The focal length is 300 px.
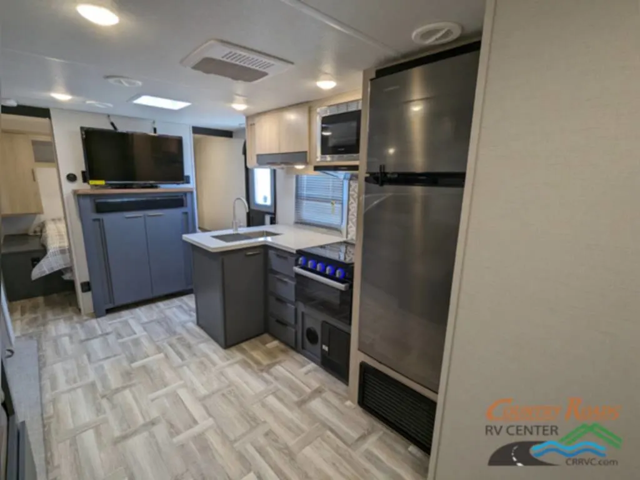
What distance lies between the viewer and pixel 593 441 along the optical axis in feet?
2.66

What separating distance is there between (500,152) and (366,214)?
86cm

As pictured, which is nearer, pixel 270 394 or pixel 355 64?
pixel 355 64

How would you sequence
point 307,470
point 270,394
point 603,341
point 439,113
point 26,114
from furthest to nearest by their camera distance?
point 26,114 > point 270,394 > point 307,470 > point 439,113 > point 603,341

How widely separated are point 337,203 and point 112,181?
238cm

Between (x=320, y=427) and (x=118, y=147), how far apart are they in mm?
3283

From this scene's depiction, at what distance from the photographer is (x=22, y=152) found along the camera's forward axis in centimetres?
432

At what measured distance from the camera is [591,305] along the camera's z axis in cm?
78

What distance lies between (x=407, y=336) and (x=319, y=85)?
5.65 feet

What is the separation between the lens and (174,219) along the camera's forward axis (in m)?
3.55

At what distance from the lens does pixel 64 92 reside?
230 cm

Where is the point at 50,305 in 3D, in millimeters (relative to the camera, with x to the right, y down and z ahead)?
(-3198, 782, 3510)

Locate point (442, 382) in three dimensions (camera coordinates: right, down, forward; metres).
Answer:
(0.47, 0.55, 1.13)

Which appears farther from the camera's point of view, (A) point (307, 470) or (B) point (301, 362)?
(B) point (301, 362)

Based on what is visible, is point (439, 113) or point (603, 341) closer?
point (603, 341)

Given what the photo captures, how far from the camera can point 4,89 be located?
222 centimetres

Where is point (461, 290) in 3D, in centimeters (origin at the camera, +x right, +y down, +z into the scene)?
(50, 18, 104)

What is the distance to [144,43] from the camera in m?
1.44

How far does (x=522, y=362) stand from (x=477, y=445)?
389mm

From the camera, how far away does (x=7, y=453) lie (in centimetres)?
111

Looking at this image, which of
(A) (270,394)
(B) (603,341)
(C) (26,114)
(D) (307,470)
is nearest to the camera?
(B) (603,341)

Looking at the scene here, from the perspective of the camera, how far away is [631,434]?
0.76 metres

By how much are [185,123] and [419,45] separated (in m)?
3.13
